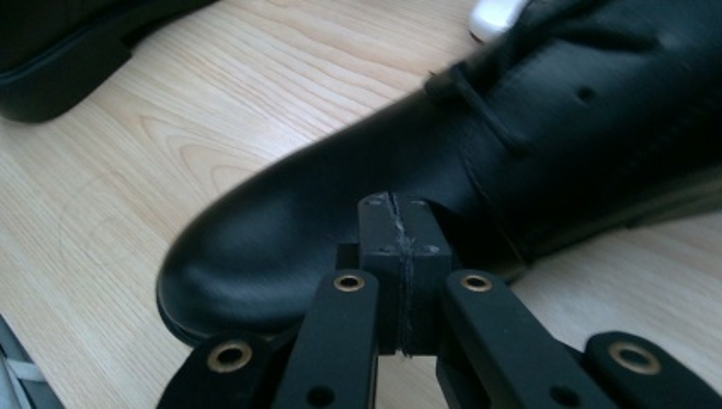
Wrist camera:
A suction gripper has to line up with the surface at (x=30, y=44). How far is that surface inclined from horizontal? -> about 83°
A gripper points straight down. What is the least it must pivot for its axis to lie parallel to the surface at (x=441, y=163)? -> about 77°
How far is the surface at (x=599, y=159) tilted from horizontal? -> about 50°
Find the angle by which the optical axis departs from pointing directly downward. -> about 28°
